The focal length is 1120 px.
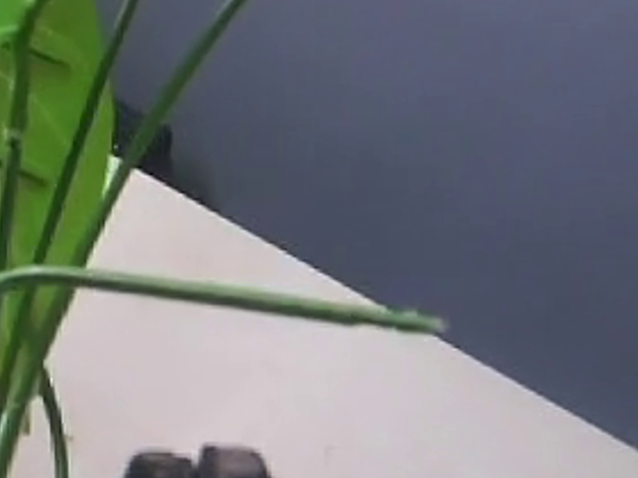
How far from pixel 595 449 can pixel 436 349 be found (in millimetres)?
82

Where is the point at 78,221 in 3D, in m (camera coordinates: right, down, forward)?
(-0.058, -0.004, 0.266)

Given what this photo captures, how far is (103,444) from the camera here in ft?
1.439

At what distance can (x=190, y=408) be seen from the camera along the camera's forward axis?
0.466m

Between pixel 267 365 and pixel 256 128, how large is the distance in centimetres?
46.8

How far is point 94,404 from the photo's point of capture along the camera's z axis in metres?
0.456

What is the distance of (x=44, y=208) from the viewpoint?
0.254m

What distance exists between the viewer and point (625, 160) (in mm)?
773

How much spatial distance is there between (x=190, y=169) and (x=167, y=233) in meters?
0.449

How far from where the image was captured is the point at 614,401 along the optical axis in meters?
0.854

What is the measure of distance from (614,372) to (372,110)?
0.856ft

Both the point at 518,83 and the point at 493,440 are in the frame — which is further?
the point at 518,83

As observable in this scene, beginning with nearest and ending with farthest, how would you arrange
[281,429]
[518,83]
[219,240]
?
[281,429] → [219,240] → [518,83]

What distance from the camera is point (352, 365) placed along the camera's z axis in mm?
513

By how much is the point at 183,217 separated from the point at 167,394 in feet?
0.442

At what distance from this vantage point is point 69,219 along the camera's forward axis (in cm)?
26.2

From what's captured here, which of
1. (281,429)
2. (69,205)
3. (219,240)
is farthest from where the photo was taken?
(219,240)

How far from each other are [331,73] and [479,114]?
0.125 m

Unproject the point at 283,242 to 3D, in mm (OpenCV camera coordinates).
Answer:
(-31, 3, 976)

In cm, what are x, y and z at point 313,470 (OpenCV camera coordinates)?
(-0.3, 9.3, 45.4)

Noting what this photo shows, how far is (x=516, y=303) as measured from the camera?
2.838ft

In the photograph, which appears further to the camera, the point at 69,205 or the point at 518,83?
the point at 518,83

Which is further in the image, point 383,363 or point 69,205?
point 383,363
